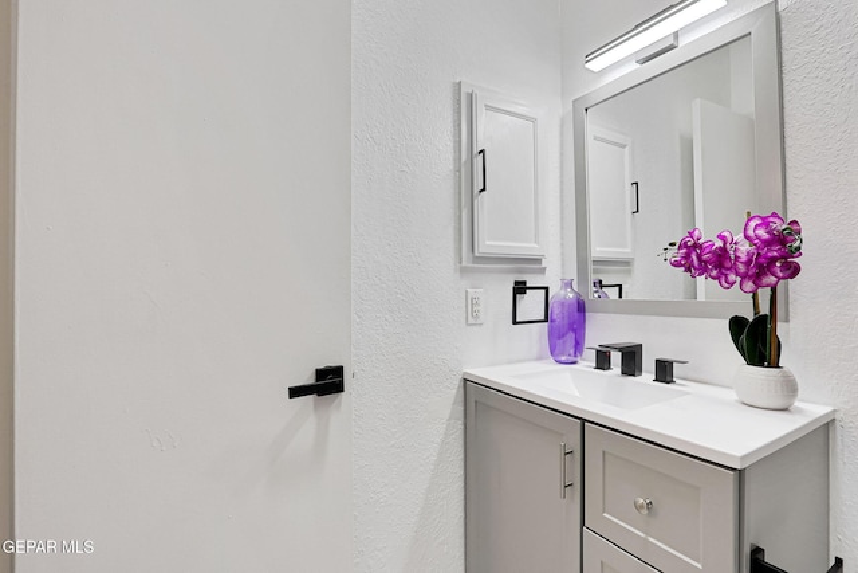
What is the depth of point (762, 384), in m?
0.92
